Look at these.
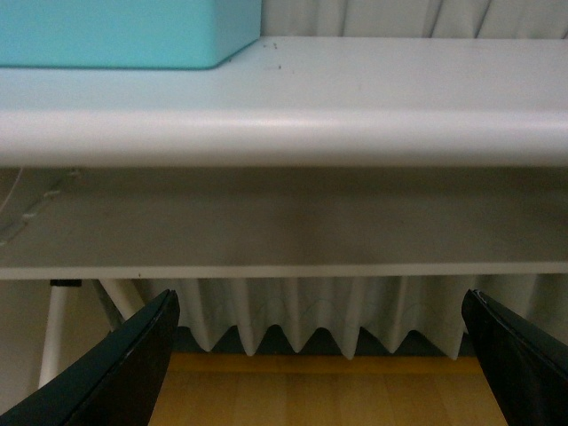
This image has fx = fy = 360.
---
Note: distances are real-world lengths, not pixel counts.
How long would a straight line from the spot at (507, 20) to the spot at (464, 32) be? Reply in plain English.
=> ~56mm
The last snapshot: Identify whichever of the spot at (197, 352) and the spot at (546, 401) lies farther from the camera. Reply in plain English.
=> The spot at (197, 352) is further.
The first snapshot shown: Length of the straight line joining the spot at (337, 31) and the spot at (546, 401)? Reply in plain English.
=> Estimated: 564mm.
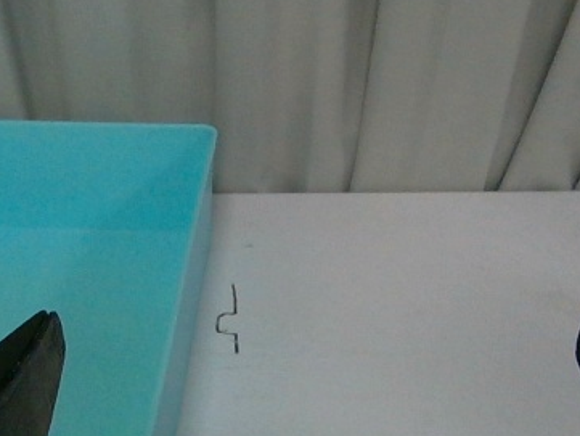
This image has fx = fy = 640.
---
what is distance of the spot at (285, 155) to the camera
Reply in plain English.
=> The spot at (285, 155) sits about 593mm away.
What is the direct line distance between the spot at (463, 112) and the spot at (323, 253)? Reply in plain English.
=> Around 179mm.
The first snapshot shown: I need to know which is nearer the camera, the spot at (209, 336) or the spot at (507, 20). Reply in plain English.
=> I'd say the spot at (507, 20).
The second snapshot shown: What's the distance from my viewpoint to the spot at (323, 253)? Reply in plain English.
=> Looks like 549mm.
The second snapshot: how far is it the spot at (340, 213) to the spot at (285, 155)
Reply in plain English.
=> It comes to 74mm.
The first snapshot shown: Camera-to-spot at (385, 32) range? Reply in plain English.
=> The camera is 525mm from the spot at (385, 32).
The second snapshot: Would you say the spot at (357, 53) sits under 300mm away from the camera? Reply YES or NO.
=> NO
